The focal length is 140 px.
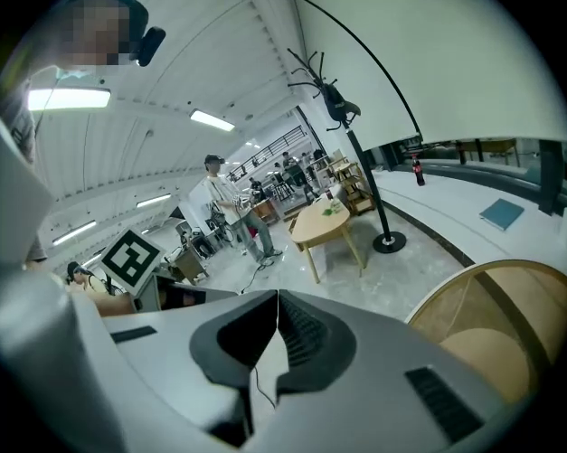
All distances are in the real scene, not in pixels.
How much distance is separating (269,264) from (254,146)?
3.70 m

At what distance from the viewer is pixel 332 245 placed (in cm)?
154.4

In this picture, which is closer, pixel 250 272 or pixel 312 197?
pixel 250 272

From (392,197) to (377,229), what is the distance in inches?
15.77

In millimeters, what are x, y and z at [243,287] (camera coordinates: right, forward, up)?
(-526, 1699, -822)

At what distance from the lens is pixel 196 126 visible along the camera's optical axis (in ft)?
7.04

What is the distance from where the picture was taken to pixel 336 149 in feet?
9.04

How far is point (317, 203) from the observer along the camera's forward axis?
1685 millimetres

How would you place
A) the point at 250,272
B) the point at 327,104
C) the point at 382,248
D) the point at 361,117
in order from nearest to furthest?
the point at 327,104 → the point at 382,248 → the point at 361,117 → the point at 250,272

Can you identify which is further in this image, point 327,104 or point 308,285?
point 308,285

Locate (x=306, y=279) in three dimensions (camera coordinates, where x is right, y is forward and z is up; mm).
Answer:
(218, 1260, -512)

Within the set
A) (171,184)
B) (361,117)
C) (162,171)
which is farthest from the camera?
(171,184)

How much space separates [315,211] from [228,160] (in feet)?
12.62

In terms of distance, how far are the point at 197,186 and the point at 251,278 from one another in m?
4.25

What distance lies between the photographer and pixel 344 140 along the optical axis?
7.213 ft

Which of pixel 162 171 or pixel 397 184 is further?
pixel 162 171

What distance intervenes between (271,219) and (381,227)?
3242 millimetres

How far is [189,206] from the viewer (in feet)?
14.14

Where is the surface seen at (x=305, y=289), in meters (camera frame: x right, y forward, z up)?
(0.193, 1.144, -0.559)

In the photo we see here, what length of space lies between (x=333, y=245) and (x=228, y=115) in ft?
10.96

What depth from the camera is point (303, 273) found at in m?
1.36

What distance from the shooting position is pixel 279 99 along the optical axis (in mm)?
2692

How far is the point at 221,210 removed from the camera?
1.65m
